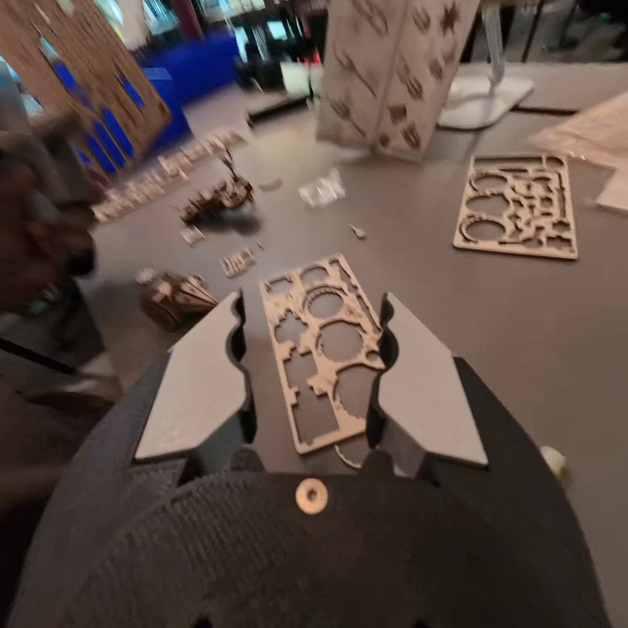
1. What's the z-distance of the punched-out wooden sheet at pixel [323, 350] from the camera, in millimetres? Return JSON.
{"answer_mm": 213}
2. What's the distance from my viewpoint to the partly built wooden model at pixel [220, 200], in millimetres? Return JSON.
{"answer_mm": 335}
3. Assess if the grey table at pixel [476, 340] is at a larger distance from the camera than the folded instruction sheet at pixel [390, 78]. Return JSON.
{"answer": false}
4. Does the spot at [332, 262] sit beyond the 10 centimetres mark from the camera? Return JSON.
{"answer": true}
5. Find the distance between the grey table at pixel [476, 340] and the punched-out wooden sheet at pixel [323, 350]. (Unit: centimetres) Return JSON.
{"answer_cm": 11.3}
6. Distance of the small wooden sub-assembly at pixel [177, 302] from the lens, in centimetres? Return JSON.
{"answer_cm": 24.3}
